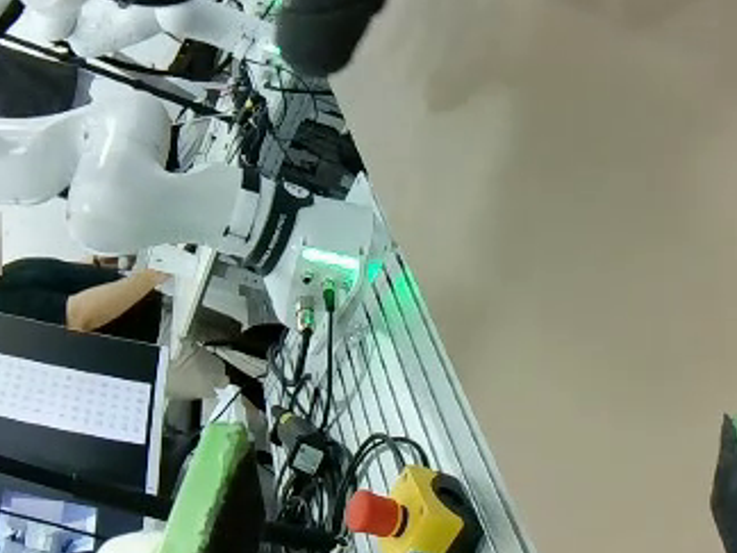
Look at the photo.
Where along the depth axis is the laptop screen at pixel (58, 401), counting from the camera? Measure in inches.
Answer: 52.0 inches.
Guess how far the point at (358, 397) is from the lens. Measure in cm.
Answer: 99.8 centimetres.
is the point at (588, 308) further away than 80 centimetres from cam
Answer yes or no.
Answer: No.
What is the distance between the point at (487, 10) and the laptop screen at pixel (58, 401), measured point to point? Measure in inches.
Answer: 40.1 inches.
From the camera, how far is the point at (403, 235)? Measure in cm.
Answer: 64.5 centimetres.
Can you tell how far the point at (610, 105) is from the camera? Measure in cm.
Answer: 43.0 centimetres.
